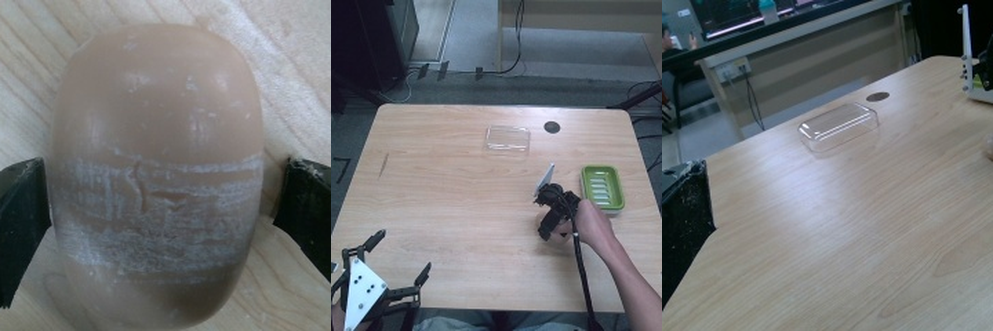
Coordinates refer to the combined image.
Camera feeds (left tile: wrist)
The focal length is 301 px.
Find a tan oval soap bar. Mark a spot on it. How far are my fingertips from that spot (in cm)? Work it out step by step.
Where the fingertips would meet: pixel (170, 182), depth: about 11.2 cm
Tan oval soap bar: pixel (156, 171), depth: about 6.4 cm
Forward = object depth - fingertip depth = 6.4 - 11.2 = -4.8 cm
Right of the fingertips: about -0.7 cm
Down from the fingertips: about -0.5 cm
Straight-line distance = sqrt(forward^2 + right^2 + down^2) = sqrt((-4.8)^2 + (-0.7)^2 + (-0.5)^2) = 4.9 cm
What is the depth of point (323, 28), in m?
0.084
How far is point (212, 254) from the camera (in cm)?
7.0
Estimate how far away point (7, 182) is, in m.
0.073
